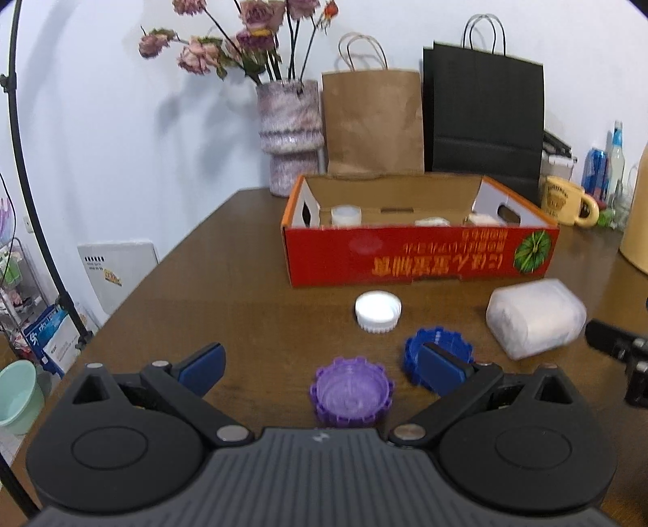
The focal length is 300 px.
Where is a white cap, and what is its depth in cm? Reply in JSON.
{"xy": [378, 311], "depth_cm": 25.5}
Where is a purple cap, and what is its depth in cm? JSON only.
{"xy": [351, 395], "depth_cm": 18.3}
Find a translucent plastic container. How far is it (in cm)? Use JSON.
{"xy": [535, 322], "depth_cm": 19.4}
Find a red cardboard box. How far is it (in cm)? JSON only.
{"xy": [421, 256], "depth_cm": 29.6}
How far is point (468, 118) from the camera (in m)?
0.474
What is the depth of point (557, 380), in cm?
7.3
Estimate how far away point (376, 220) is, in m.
0.468
